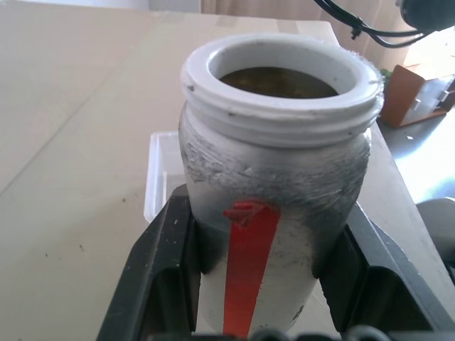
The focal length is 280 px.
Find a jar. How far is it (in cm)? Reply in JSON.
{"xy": [275, 166], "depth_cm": 5.4}
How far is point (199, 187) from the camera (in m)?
0.06
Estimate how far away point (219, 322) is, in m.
0.09
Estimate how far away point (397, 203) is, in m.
0.27
